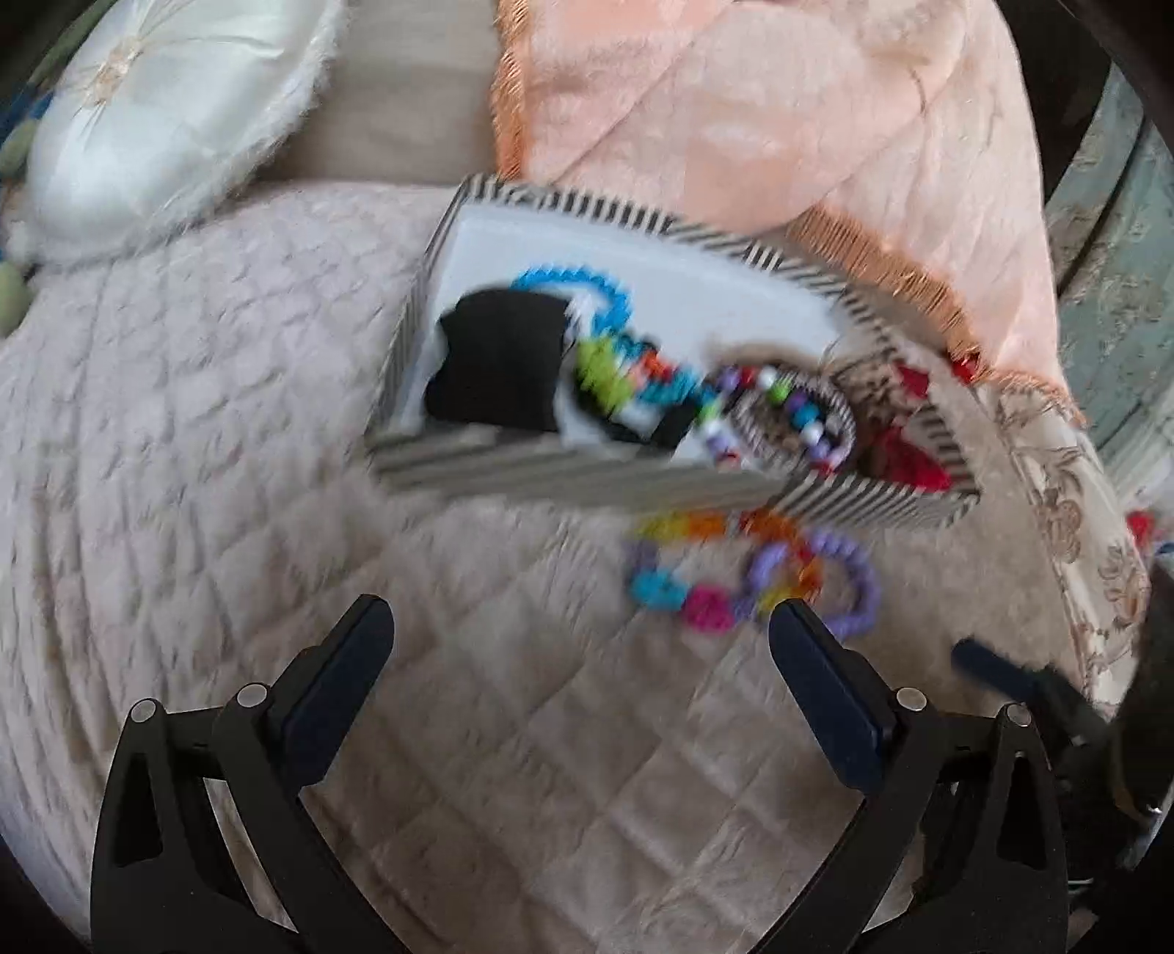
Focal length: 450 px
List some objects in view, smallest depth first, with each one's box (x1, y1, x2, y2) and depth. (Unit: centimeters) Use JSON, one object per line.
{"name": "colorful bead bracelet", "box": [629, 511, 880, 641], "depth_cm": 16.9}
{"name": "colorful bead bracelet", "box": [576, 333, 711, 416], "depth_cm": 19.0}
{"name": "colorful bead bracelet", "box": [710, 365, 856, 471], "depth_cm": 20.0}
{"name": "striped open box", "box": [366, 175, 980, 525], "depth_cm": 30.7}

